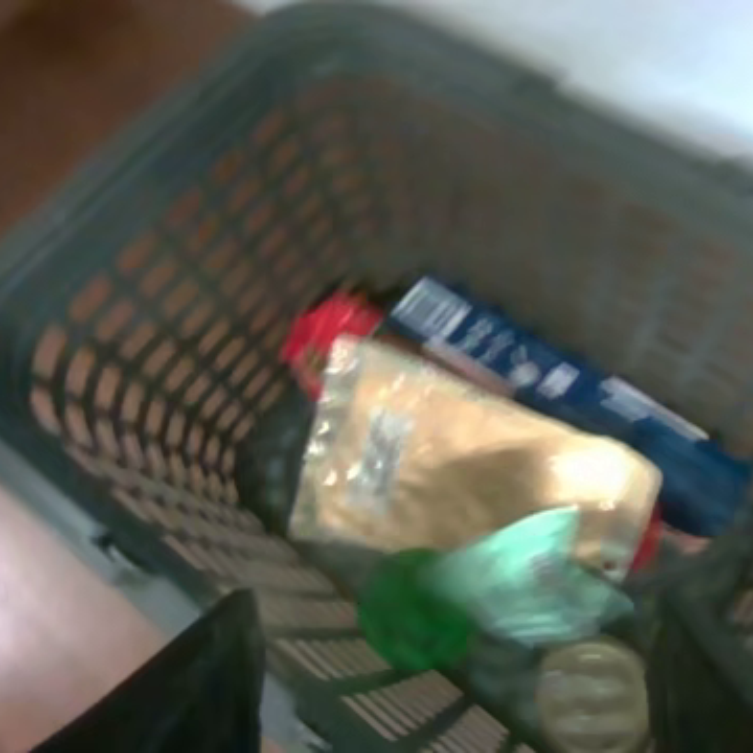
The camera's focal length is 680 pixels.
**Which way is the green-white packet from the gripper, left or right?**
right

**Work out how far left or right the package at 436,461 is from the claw. Roughly is fine.**
left: 2cm

**How much farther forward along the gripper's axis is the package at 436,461 than the fingertips? Roughly is fine.**
32cm

